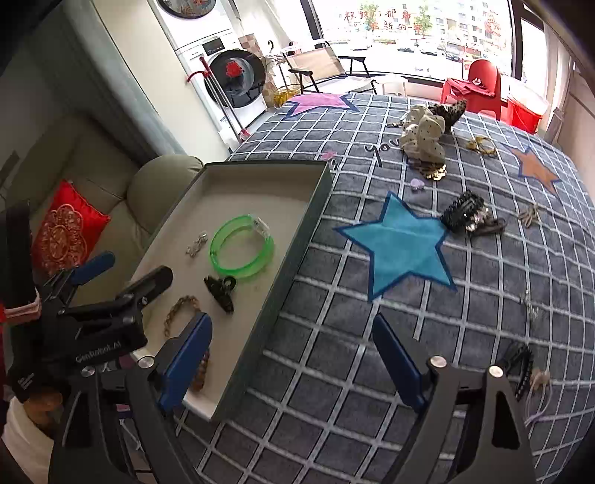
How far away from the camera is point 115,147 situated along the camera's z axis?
75.5 cm

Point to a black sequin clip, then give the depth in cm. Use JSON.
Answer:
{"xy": [467, 216], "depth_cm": 19.6}

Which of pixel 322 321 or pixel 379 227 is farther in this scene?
pixel 379 227

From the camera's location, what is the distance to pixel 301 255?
0.749 ft

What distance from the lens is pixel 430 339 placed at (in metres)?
0.16

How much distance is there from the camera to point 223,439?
15.5cm

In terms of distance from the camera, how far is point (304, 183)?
281 millimetres

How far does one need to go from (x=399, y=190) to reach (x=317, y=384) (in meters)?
0.23

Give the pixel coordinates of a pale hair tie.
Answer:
(542, 380)

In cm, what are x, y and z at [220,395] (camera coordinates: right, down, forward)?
(-6.7, 13.3, 18.0)

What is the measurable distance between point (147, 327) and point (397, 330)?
0.933ft

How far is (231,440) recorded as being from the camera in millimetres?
153

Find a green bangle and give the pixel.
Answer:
(242, 251)

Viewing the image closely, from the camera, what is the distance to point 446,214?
0.21 meters

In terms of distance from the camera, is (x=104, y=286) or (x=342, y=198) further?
(x=104, y=286)

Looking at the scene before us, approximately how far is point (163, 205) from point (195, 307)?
0.41 metres

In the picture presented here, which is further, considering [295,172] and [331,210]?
[295,172]

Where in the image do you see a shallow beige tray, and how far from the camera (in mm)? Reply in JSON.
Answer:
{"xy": [298, 238], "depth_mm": 214}

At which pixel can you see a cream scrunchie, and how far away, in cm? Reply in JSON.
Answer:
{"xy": [424, 136], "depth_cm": 23.7}

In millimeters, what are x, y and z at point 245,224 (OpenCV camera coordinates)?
(-56, -37, 274)

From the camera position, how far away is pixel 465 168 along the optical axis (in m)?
0.24

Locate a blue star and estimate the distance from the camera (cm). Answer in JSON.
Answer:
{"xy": [400, 246], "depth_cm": 21.1}
